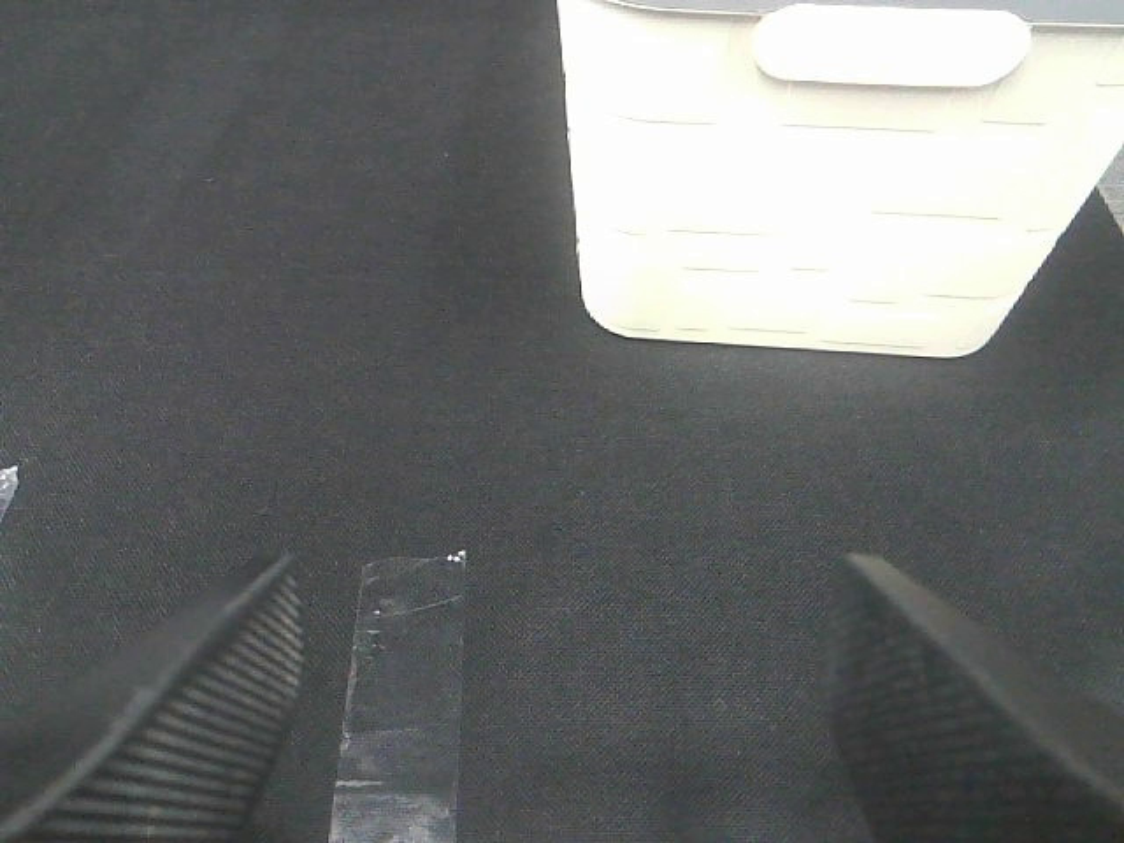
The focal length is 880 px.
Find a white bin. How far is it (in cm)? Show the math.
Location: (808, 211)
Endpoints: (571, 179), (1100, 179)
Size in the image = 1100 - 571 = 529 px
Physical size ≈ 19.9 cm
Depth = focal length × physical size / size in the image = 880 × 19.9 / 529 = 33.1 cm
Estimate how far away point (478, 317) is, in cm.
44.5
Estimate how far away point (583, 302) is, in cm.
45.1
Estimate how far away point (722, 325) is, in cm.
42.2
